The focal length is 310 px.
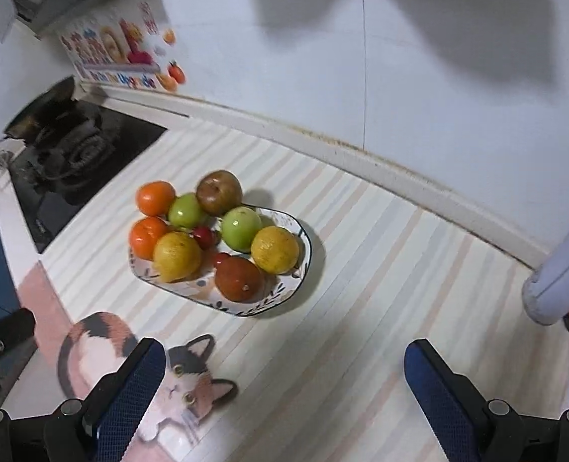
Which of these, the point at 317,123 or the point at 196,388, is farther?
the point at 317,123

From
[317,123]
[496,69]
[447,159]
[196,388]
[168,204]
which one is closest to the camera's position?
[496,69]

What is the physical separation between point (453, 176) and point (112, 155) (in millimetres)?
686

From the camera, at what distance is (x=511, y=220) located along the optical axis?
0.338 meters

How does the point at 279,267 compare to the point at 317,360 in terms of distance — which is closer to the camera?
the point at 317,360

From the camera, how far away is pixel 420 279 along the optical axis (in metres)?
0.364

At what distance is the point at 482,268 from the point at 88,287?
23.39 inches

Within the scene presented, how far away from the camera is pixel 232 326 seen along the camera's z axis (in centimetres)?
36.4

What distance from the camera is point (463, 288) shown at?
13.64 inches

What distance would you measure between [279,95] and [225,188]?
19.4cm

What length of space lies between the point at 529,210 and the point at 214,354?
436 mm

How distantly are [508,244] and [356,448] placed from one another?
0.330 m

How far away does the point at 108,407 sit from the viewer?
0.069 m

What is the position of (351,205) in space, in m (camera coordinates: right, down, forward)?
(0.097, -0.038, 0.447)

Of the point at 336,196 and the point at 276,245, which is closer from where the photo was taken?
the point at 276,245

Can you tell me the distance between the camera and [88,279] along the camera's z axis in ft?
1.440

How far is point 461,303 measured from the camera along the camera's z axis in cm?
33.6

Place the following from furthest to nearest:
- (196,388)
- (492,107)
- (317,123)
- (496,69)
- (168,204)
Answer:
(317,123), (168,204), (196,388), (492,107), (496,69)

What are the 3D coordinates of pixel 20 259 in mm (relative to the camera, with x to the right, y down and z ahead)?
(-585, 47, 503)

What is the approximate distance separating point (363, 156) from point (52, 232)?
24.32 inches

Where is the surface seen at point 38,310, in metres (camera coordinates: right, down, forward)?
(-0.442, 0.132, 0.416)

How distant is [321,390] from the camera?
305 millimetres

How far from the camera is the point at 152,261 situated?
1.357 ft
